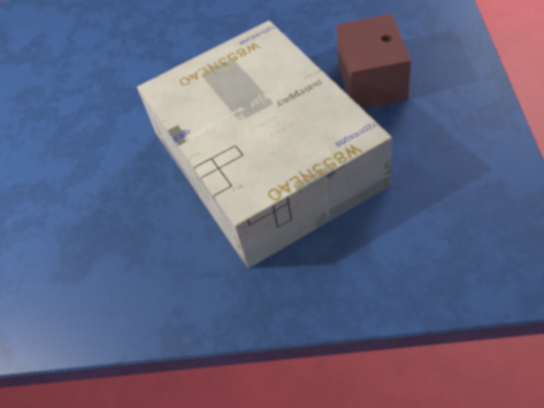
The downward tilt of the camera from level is 54°.
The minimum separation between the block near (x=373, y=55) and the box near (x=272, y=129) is 3 cm.
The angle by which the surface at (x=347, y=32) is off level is 0°.
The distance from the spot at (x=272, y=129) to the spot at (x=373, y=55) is 16 cm.
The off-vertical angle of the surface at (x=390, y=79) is 0°.
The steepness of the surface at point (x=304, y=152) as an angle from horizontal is 0°.
